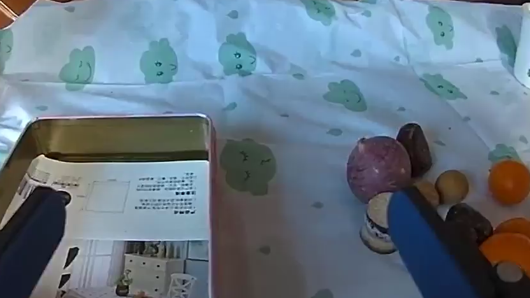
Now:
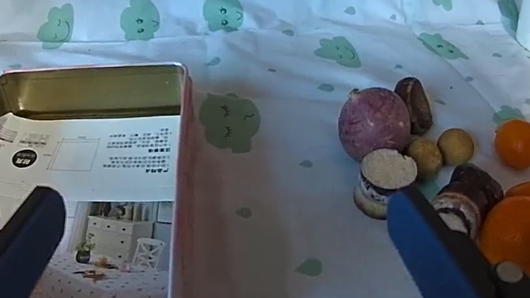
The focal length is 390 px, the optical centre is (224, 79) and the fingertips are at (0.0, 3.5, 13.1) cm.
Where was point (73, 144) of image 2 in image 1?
[104, 186]
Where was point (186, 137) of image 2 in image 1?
[214, 184]
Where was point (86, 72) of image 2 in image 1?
[116, 121]
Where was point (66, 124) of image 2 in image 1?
[97, 167]
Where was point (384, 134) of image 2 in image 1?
[387, 180]
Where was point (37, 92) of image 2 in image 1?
[67, 136]
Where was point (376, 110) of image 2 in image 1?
[381, 158]
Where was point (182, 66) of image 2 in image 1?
[206, 117]
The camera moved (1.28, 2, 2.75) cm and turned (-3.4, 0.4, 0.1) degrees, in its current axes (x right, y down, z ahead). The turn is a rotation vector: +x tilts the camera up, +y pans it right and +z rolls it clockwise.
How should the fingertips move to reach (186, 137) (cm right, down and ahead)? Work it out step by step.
Same point in image 1: (214, 184)
Lens distortion: small
With the camera's turn undone = (214, 184) rotated by (3.4, -0.4, -0.1) degrees = (212, 160)
Parallax in x = 212 − 186 = 26 px
Pixels from centre = 212 − 224 = -12 px
Depth = (focal length × move right − pixels from centre × move ahead) ÷ parallax = (390 × 1.28 − (-12) × 2.75) ÷ 26 = (499.2 − (-33)) ÷ 26 = 532.2 ÷ 26 = 20.5 cm
Right of the camera = (x − centre x) × depth ÷ focal length = (186 − 224) × 20.5 ÷ 390 = -2.0 cm
Down from the camera = (y − centre y) × depth ÷ focal length = (137 − 79) × 20.5 ÷ 390 = 3.0 cm
Offset = (right, down, depth) − fingertips = (-2.0, 3.0, 20.5) − (0.0, 3.5, 13.1) = (-2.0, -0.5, 7.4) cm
Would the fingertips close on that exact spot? no
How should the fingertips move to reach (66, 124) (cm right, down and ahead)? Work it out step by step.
Same point in image 1: (97, 167)
Lens distortion: small
With the camera's turn undone = (97, 167) rotated by (3.4, -0.4, -0.1) degrees = (96, 143)
Parallax in x = 96 − 66 = 30 px
Pixels from centre = 96 − 224 = -128 px
Depth = (focal length × move right − pixels from centre × move ahead) ÷ parallax = (390 × 1.28 − (-128) × 2.75) ÷ 30 = (499.2 − (-352)) ÷ 30 = 851.2 ÷ 30 = 28.4 cm
Right of the camera ≈ -12.3 cm
Down from the camera ≈ 3.5 cm
Offset = (right, down, depth) − fingertips = (-12.3, 3.5, 28.4) − (0.0, 3.5, 13.1) = (-12.3, 0.0, 15.3) cm
Would the fingertips close on that exact spot? no
